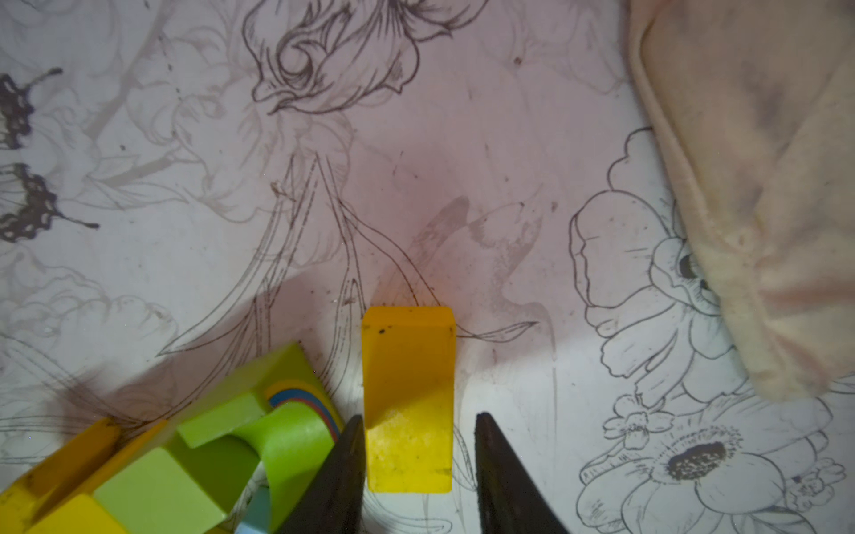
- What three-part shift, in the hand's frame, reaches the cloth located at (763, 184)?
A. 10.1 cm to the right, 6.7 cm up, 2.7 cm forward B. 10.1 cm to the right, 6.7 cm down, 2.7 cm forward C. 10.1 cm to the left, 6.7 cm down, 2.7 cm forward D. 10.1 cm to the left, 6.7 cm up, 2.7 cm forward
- A.
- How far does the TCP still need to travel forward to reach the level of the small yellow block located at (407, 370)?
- 0.5 cm.
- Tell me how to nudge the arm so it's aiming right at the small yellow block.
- 0.4 cm to the left, 2.0 cm up.
